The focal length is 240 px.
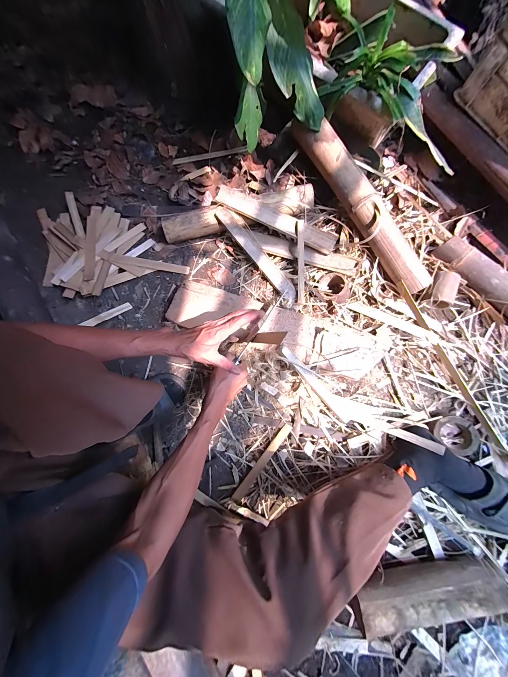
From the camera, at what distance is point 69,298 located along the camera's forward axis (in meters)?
0.684

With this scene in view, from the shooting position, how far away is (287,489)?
56.9 centimetres

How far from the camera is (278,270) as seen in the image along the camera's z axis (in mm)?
670

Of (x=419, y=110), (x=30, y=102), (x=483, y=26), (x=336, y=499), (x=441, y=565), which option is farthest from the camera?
(x=30, y=102)

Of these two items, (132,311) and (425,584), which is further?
(132,311)

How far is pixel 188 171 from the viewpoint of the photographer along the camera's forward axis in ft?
2.652

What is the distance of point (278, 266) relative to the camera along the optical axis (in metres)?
0.676

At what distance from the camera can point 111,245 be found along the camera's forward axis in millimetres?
705

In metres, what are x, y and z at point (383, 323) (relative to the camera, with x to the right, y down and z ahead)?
(0.333, -0.039, 0.615)

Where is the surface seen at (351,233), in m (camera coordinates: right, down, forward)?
(0.273, -0.295, 0.670)

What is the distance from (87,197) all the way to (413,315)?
1056 mm

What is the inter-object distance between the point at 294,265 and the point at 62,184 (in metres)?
0.836

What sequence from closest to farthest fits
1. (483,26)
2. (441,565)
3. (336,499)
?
(336,499) → (441,565) → (483,26)

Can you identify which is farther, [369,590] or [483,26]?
[483,26]

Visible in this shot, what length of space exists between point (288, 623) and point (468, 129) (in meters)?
1.097

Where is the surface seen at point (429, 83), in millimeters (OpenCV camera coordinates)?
(460, -669, 626)

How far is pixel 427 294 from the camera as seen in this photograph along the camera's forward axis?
0.631 m

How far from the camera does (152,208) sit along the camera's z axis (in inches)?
29.46

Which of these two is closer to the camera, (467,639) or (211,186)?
(467,639)

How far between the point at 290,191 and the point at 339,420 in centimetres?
63.7

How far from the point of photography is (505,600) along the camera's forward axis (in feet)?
1.490

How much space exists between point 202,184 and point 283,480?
2.955 ft

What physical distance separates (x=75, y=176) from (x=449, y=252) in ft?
3.901
